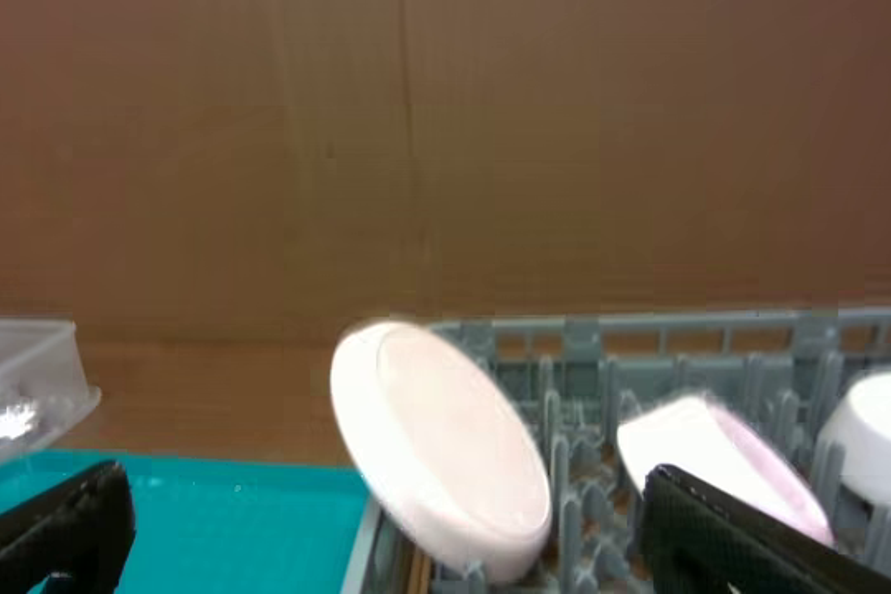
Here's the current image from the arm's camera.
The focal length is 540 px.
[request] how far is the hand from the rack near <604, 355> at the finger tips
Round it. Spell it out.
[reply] Forty-five centimetres.
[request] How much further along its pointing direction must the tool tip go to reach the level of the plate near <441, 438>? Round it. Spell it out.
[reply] Eighteen centimetres.
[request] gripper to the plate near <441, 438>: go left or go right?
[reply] Right.
